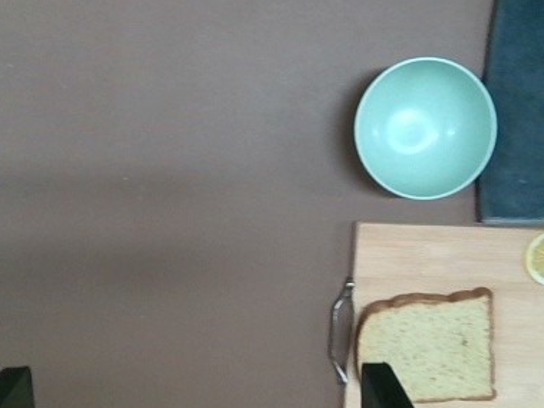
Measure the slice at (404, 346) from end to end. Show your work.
True size ≈ 13.9 cm
Edges: (356, 349), (491, 343)
Apparent size = sqrt((491 - 356)^2 + (349 - 343)^2) = 135 px
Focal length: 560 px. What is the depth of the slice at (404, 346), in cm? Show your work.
Distance from the camera = focal length * true size / apparent size = 560 * 13.9 / 135 = 57.7 cm
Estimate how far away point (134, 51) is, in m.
0.56
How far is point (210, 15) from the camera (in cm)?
55.9
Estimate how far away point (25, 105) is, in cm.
56.4
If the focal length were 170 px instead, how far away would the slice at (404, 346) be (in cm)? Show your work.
Distance from the camera = focal length * true size / apparent size = 170 * 13.9 / 135 = 17.5 cm
